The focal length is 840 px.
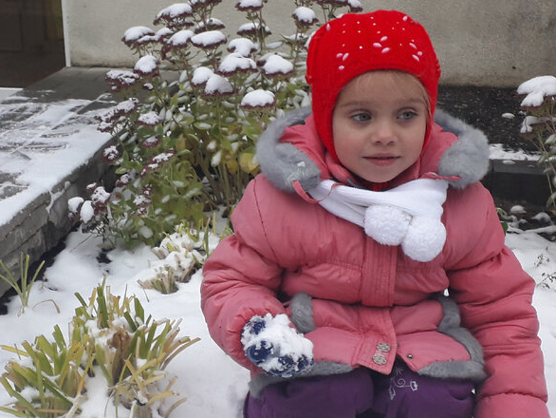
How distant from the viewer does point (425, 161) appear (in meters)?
1.86

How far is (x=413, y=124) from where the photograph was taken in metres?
1.76

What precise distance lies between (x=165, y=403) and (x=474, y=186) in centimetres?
88

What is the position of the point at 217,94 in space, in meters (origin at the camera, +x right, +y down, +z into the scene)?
(-0.21, -0.39, 2.89)

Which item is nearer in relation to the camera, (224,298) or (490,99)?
(224,298)

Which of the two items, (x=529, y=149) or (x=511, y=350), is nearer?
(x=511, y=350)

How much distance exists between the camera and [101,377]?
1990 millimetres

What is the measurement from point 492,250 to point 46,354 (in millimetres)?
1045

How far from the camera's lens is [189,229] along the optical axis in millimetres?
2895

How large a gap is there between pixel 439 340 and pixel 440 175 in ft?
1.15

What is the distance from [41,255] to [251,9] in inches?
45.0

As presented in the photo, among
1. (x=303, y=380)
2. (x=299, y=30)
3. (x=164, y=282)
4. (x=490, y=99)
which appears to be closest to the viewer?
(x=303, y=380)

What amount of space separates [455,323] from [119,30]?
3183mm

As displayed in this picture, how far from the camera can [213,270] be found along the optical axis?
6.13 ft

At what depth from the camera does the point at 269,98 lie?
268 centimetres

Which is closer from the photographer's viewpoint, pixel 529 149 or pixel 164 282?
pixel 164 282

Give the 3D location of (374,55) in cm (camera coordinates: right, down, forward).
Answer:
(19, -30, 170)

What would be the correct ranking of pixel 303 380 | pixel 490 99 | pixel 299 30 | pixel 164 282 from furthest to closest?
pixel 490 99, pixel 299 30, pixel 164 282, pixel 303 380

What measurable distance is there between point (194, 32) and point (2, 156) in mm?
879

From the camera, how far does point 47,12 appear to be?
4.92 m

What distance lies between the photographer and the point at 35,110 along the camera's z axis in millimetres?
3785

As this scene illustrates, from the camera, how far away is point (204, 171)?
3184 millimetres

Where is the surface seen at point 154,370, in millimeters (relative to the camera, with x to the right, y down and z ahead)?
(-300, 393, 2010)
